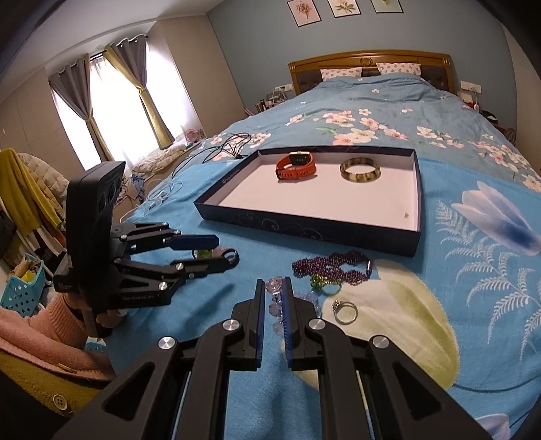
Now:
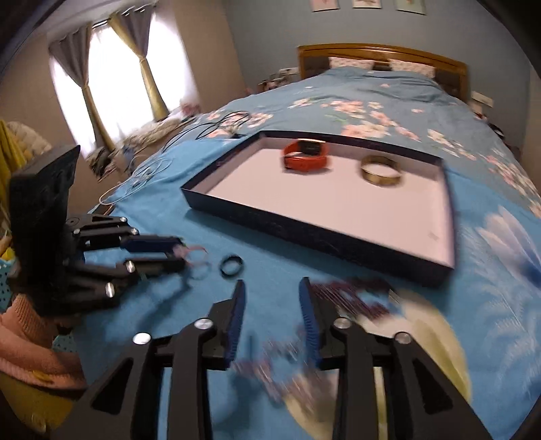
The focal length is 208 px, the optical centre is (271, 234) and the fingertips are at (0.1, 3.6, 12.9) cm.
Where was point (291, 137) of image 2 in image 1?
[283, 152]
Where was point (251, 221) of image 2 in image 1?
[252, 222]
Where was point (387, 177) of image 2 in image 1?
[365, 174]
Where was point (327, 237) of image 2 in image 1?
[311, 224]
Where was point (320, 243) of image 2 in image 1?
[306, 231]
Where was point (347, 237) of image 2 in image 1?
[328, 221]
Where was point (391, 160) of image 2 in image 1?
[370, 159]
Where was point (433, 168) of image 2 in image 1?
[409, 160]
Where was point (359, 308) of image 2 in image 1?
[340, 277]
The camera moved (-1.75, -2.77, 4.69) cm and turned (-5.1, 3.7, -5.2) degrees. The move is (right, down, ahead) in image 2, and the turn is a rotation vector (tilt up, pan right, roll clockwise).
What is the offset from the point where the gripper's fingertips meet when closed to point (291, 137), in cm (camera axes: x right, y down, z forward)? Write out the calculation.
Same point in image 1: (283, 152)
Lens distortion: small
With the camera's turn undone = (283, 152) rotated by (5.1, -3.7, 5.2) degrees = (278, 131)
Disparity in x = 278 - 291 = -13 px
Pixels from centre = 278 - 271 = 7 px
Depth = (focal length · move right - pixels from centre · move ahead) / disparity = (208 · (-1.75) - 7 · 4.69) / (-13) = (-364 - 32.83) / (-13) = -396.83 / (-13) = 30.5 cm
Right of the camera ≈ 3.1 cm
Down from the camera ≈ -15.5 cm
Offset = (right, down, depth) - fingertips = (3.1, -15.5, 30.5) - (0.1, 3.6, 12.9) = (3.0, -19.1, 17.6) cm
Would closing now pinch that exact spot? no
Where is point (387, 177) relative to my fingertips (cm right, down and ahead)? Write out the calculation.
Same point in image 1: (365, 174)
Lens distortion: too large to triangulate
Depth ≈ 21.3 cm
Right of the camera ≈ 13.8 cm
Down from the camera ≈ -6.7 cm
Offset = (right, down, depth) - fingertips = (13.8, -6.7, 21.3) - (0.1, 3.6, 12.9) = (13.7, -10.3, 8.4) cm
Would closing now pinch that exact spot? no
